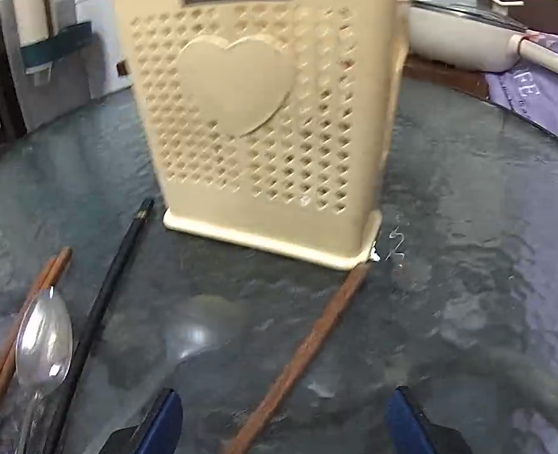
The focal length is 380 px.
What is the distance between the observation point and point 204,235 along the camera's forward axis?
0.23 meters

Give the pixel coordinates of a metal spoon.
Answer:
[44,339]

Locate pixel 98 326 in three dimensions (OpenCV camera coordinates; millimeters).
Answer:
(-95, 48, 177)

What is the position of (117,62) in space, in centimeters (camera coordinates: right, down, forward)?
(-40.6, -43.6, 85.4)

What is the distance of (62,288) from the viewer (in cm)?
20.3

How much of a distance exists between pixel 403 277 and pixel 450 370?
62mm

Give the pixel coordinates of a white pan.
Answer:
(463, 36)

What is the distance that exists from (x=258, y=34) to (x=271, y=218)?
0.10 metres

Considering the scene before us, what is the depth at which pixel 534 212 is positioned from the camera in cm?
25.7

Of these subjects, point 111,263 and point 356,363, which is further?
point 111,263

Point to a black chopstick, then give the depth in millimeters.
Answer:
[98, 314], 181 millimeters

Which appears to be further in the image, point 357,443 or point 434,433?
point 357,443

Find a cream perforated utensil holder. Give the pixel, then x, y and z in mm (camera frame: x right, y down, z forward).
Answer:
[271,141], at (-3, -41, 180)

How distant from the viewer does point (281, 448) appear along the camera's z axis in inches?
5.06

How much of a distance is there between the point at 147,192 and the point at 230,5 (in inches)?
6.96

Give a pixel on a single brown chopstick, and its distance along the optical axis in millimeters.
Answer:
[278, 395], 142 millimeters

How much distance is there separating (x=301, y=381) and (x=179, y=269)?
9.9 centimetres

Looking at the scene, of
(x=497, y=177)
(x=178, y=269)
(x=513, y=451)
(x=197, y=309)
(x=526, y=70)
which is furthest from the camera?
(x=526, y=70)

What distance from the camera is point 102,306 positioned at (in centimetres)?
18.6

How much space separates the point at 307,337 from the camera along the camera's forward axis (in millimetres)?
172

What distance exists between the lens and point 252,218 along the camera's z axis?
21.3 cm

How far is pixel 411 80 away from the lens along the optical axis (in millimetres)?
550
